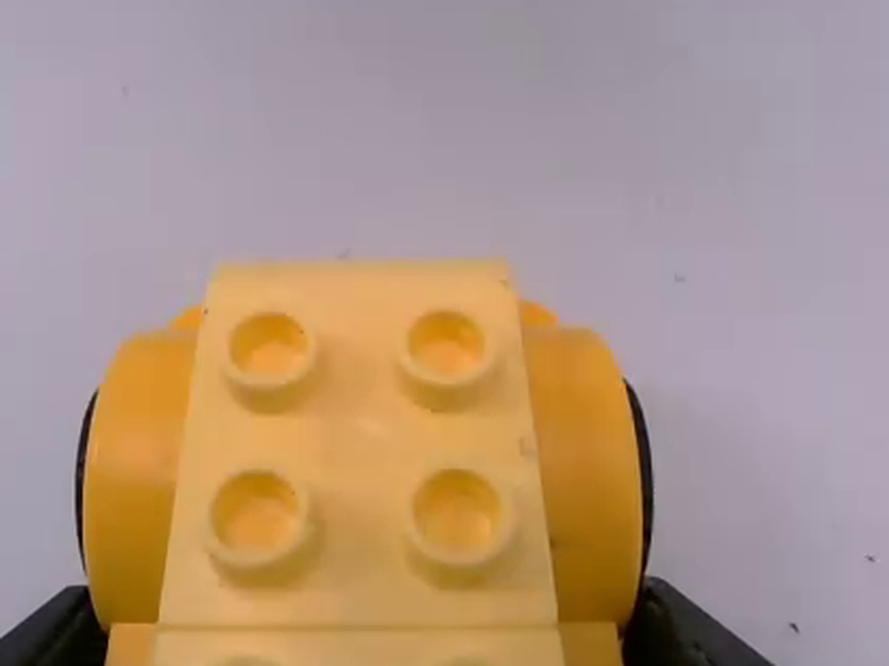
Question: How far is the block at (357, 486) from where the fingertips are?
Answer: Looks like 0.03 meters.

